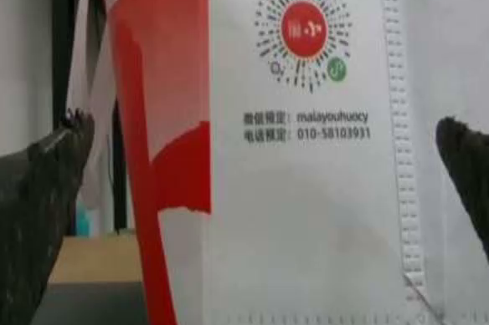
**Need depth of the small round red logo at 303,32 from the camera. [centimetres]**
19.1

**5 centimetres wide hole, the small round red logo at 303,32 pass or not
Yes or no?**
Yes.

